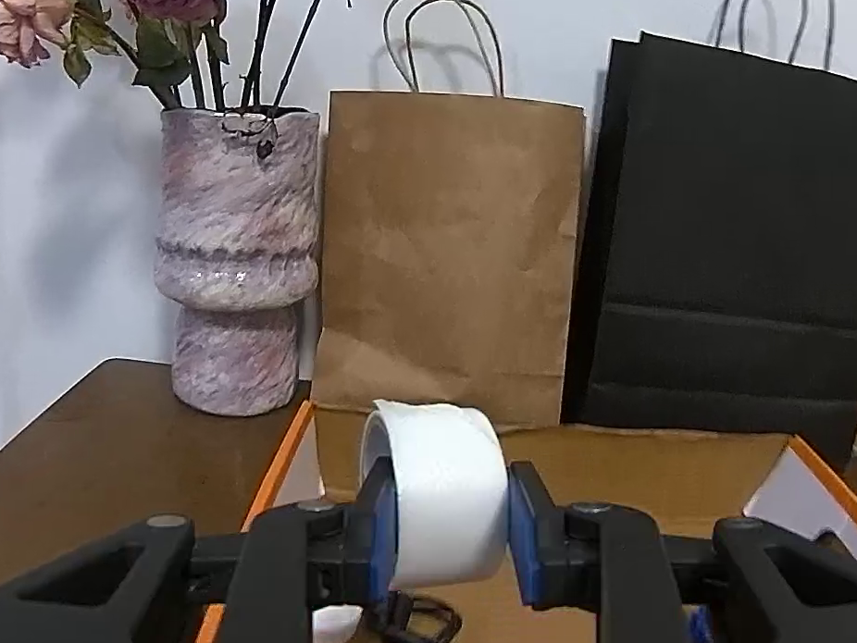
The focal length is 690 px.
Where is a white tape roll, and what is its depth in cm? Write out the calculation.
Position in the image: (447, 450)
Edges: (433, 405), (433, 585)
Size in the image = 585 − 405 = 180 px
Real size ≈ 3.8 cm
Distance from the camera = focal length × real size ÷ size in the image = 690 × 3.8 ÷ 180 = 14.6 cm
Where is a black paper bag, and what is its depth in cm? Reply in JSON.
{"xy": [739, 250], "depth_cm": 48.8}
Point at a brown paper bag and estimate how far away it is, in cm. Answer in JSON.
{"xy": [452, 195], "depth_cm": 53.2}
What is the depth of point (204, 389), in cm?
52.4
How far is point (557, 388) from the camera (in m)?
0.554
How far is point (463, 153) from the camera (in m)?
0.526
